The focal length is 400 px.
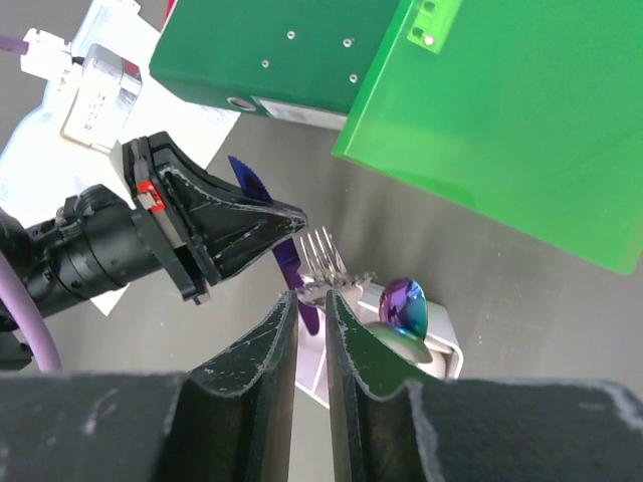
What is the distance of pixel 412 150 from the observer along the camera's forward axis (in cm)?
30.2

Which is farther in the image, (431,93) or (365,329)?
(431,93)

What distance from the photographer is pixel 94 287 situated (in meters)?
0.242

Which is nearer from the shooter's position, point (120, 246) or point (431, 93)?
point (120, 246)

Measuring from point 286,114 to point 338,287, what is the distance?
0.623 feet

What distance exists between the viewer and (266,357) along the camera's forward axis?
0.084 m

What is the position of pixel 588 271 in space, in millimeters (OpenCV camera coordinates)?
(246, 25, 359)

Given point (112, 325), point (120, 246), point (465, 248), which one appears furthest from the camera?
point (112, 325)

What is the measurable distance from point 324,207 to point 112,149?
0.247 metres

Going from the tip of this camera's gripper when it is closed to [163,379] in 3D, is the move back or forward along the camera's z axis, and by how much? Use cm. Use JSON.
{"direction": "back", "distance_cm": 11.5}

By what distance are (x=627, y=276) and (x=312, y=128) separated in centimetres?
33.0

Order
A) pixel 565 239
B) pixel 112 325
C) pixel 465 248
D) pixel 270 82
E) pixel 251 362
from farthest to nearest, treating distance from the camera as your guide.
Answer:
pixel 112 325 → pixel 465 248 → pixel 270 82 → pixel 565 239 → pixel 251 362

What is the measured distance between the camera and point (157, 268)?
25.3 cm

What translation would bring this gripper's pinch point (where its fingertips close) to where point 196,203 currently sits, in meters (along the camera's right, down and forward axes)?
(-0.075, -0.046, 0.098)

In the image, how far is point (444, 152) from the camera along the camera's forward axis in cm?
30.2

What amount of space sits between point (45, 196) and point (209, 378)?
0.567 m

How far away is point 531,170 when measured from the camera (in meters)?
0.300

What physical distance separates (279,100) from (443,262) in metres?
0.220

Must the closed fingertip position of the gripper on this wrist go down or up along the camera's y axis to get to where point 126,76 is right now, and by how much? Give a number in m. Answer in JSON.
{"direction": "up", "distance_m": 0.100}

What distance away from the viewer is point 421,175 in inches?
11.86

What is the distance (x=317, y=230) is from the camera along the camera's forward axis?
0.423 m

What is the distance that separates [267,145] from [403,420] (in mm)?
420

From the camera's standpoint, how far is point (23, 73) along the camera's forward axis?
0.508 meters

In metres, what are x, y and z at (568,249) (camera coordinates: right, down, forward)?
(0.188, 0.004, 0.296)

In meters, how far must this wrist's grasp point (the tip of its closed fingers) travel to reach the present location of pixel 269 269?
0.296

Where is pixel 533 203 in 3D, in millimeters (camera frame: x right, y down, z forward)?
(163, -31, 299)

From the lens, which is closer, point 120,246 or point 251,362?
point 251,362
